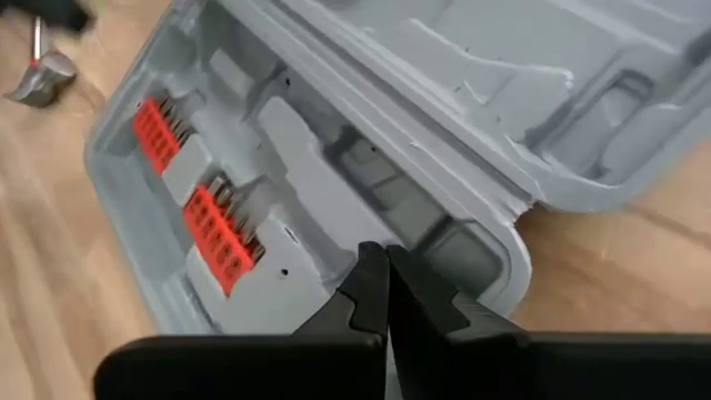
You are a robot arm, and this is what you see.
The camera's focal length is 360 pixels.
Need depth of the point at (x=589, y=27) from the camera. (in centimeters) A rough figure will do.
Depth: 10 cm.

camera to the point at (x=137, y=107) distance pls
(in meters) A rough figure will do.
Looks like 0.18 m.

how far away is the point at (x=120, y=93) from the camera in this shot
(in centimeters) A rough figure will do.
I'd estimate 18 cm.

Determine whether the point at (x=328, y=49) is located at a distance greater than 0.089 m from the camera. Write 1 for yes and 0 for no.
1

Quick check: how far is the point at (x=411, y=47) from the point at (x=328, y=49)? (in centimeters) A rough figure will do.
They're about 3 cm apart.

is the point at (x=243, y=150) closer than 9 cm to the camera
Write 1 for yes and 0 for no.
0

